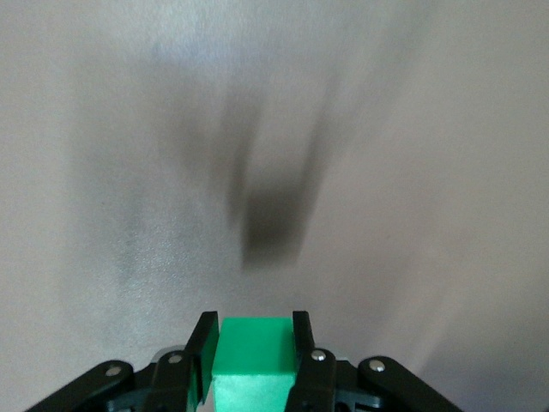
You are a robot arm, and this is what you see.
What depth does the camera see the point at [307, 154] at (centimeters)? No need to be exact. 19 cm.
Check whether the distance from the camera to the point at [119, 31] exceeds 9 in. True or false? False.
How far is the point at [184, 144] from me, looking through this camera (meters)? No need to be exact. 0.18 m.
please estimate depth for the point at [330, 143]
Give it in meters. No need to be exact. 0.19 m.
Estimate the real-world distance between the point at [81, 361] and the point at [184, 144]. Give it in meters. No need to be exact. 0.17 m.
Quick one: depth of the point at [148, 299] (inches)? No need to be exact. 8 in.
